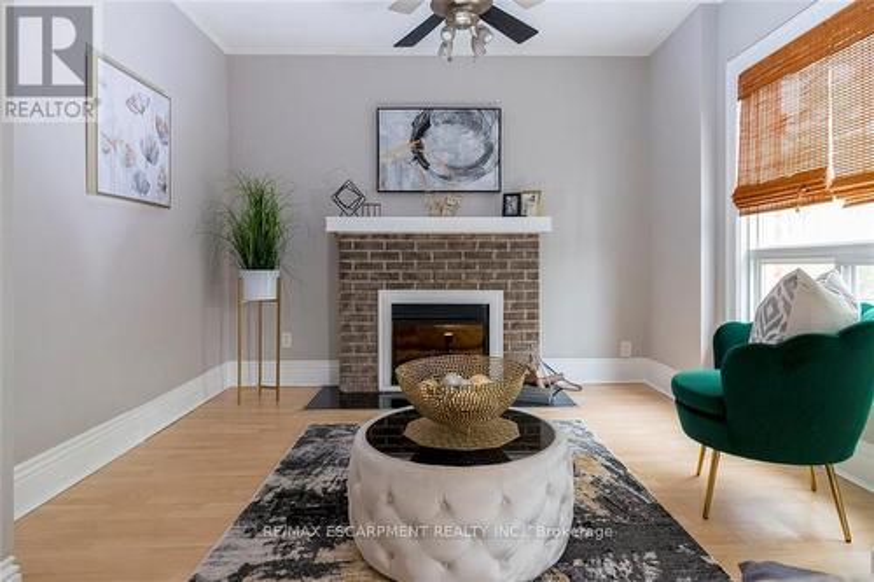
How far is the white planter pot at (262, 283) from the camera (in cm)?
338.9
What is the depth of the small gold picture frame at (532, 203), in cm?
385.4
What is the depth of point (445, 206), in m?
3.784
